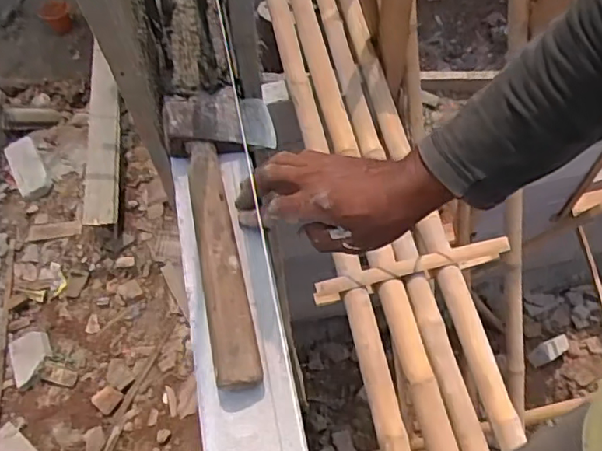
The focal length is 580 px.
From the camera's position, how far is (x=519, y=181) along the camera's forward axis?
431 millimetres

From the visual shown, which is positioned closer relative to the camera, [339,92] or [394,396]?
[394,396]

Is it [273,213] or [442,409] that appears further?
[442,409]

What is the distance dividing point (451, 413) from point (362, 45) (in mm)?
1091

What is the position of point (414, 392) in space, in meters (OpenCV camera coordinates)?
(0.242, 0.356, 1.231)

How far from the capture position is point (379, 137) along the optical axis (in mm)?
1644

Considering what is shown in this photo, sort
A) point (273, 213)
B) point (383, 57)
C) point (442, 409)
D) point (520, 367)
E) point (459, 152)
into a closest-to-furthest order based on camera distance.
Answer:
point (459, 152), point (273, 213), point (442, 409), point (383, 57), point (520, 367)

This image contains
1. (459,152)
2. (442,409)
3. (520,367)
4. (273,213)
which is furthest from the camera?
(520,367)

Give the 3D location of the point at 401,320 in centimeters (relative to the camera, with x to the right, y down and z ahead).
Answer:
(22.7, 21.5, 130.0)

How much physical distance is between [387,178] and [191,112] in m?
0.205

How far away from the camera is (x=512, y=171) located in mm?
421

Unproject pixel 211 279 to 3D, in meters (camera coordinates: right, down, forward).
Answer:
(-0.071, 0.043, 0.459)

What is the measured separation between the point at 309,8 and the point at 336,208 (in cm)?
139.2

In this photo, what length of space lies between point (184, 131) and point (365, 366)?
34.30 inches

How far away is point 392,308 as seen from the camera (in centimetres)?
131.0

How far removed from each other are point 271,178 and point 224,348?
0.141m

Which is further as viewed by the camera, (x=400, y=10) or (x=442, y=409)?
(x=400, y=10)

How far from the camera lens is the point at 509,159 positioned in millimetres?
410

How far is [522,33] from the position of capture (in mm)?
1702

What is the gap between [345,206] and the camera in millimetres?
442

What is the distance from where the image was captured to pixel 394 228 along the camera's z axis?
0.450 meters

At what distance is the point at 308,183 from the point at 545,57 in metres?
0.194

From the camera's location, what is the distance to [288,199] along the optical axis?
0.473 metres
